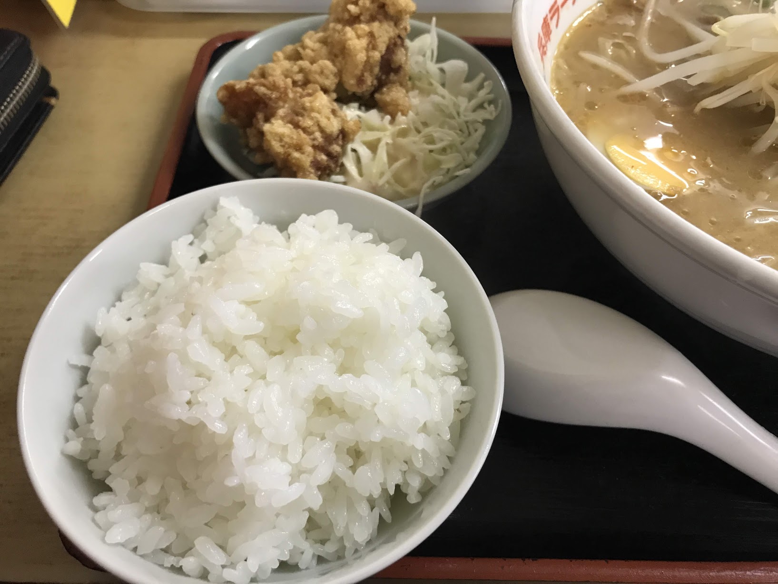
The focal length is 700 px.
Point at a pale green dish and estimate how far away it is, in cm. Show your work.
Location: (291, 34)
Edges: (200, 95), (508, 106)
Apparent span = sqrt((508 - 200)^2 + (106 - 95)^2) = 308 px
Actual span: about 13.5 cm
Distance from the camera = focal length * actual span / apparent span = 700 * 13.5 / 308 = 30.7 cm
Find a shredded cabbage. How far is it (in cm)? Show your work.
Location: (421, 130)
Edges: (366, 189), (480, 74)
Apparent span = sqrt((480 - 366)^2 + (189 - 74)^2) = 162 px
Actual span: about 7.2 cm
Distance from the camera = focal length * actual span / apparent span = 700 * 7.2 / 162 = 31.1 cm
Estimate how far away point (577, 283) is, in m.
0.264
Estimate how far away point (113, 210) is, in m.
0.297
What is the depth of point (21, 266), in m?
0.279
